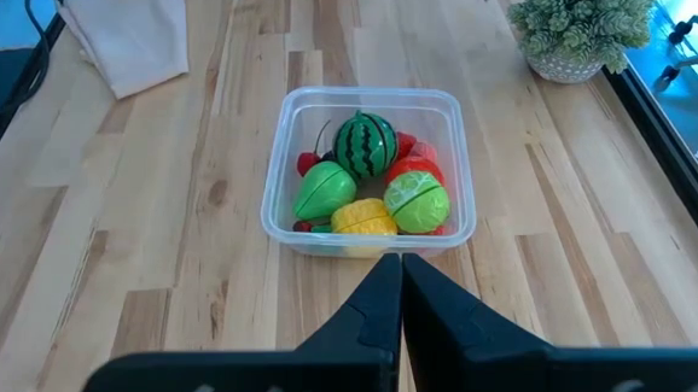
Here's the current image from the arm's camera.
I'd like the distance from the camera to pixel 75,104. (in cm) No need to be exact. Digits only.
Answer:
48
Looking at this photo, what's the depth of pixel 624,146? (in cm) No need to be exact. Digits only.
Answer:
42
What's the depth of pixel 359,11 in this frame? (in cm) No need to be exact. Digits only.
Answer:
58
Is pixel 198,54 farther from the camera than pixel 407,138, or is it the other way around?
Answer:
pixel 198,54
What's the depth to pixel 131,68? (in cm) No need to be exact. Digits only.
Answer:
50
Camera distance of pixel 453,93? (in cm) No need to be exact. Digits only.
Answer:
48
